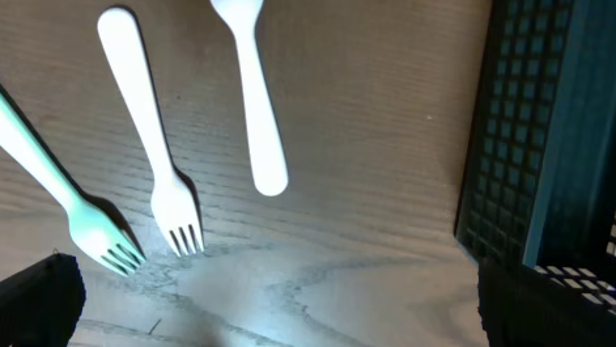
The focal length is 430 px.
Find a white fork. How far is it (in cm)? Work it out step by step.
Pixel: (173, 203)
Opposite edges: (113, 8), (188, 254)
Size in pixels = √((188 − 113)² + (254 − 8)²) = 257 px
Physical size ≈ 16.0 cm
Depth = focal length × physical size / size in pixels = 430 × 16.0 / 257 = 26.8 cm
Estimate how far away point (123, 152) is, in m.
0.27
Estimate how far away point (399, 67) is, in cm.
27.8
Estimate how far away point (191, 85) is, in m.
0.27
